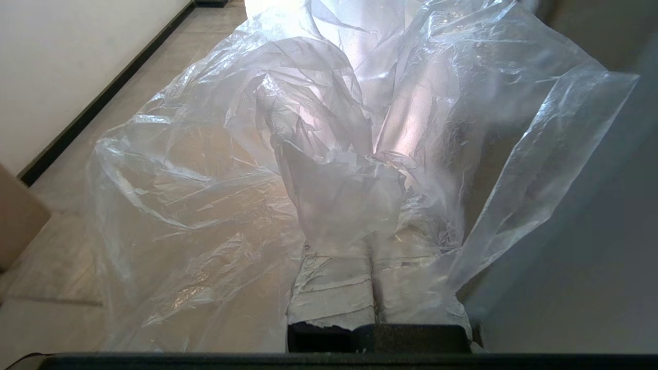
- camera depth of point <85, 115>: 47.7 inches.
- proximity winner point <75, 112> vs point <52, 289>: Point <52, 289>.
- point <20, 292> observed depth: 30.7 inches.
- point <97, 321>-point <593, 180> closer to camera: Point <593, 180>.
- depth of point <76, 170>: 41.7 inches.
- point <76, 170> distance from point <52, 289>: 17.1 inches.
